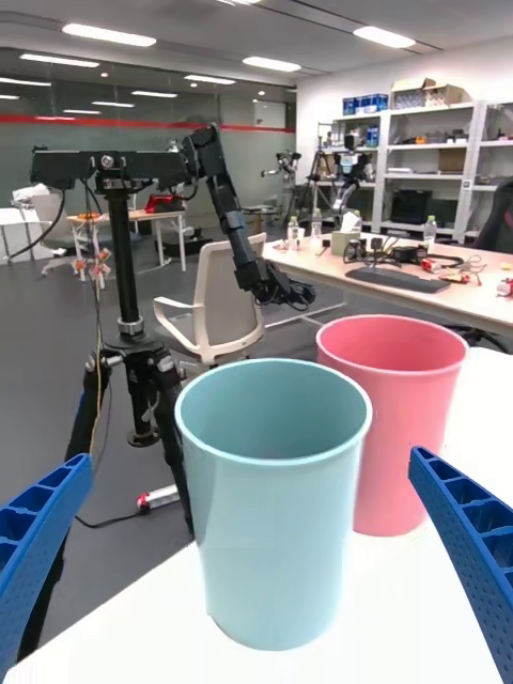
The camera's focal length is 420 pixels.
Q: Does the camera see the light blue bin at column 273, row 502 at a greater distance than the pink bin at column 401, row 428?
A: no
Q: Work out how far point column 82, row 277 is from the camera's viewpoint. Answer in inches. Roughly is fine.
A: Roughly 197 in.
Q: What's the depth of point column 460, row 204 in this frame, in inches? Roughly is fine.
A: I'd estimate 246 in.
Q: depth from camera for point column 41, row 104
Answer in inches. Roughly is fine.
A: Its depth is about 232 in.
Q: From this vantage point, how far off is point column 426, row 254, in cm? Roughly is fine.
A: The camera is 214 cm from point column 426, row 254.
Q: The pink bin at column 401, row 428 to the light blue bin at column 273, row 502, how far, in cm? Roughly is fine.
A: Around 19 cm.
